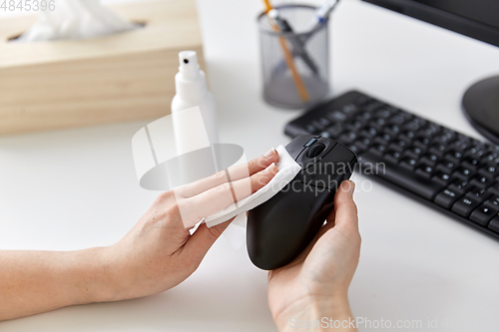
(1) To grasp the white spray bottle, what opening width is needed in mm? Answer in JSON.
Solution: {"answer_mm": 36}
(2) I want to know how far the white spray bottle is from the camera. (in mm) Answer in JSON.
Solution: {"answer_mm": 629}
(3) The metal mesh pencil holder width in mm? Answer in JSON.
Solution: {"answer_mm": 71}
(4) Let me know the length of the black computer mouse. (in mm) Answer in JSON.
Solution: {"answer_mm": 113}
(5) In the real world, how wide is the pen near (293, 40) in mm? Answer in JSON.
Solution: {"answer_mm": 9}
